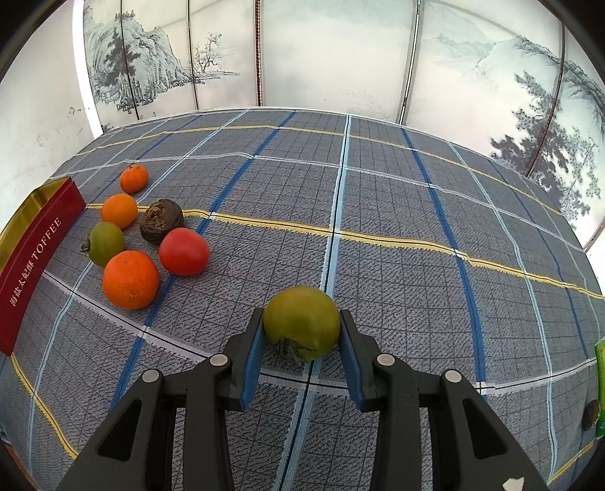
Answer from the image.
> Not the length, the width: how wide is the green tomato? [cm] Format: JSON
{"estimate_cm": 3.7}
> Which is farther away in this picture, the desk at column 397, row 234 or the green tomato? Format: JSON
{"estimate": "desk"}
